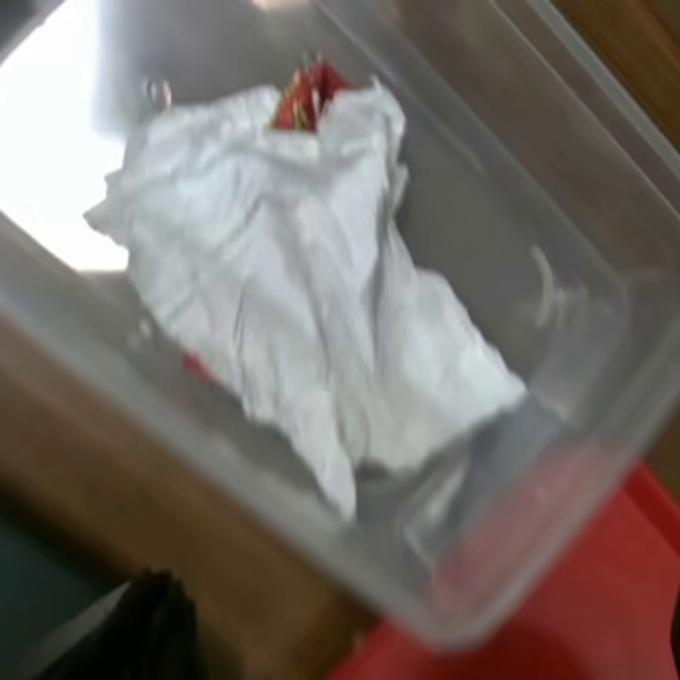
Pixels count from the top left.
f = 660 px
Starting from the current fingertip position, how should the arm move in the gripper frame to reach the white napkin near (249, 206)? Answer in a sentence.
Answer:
Getting the fingertips onto the white napkin requires moving 7.5 centimetres left, 1.3 centimetres up and 20.0 centimetres forward.
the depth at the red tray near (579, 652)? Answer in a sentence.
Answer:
The estimated depth of the red tray from the camera is 34.6 centimetres.
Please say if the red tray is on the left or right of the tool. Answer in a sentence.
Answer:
The side of the gripper that the red tray is on is the right.
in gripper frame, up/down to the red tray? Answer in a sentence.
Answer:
In the gripper's frame, the red tray sits relative to its pointing line, up or down, at 21.5 centimetres down.
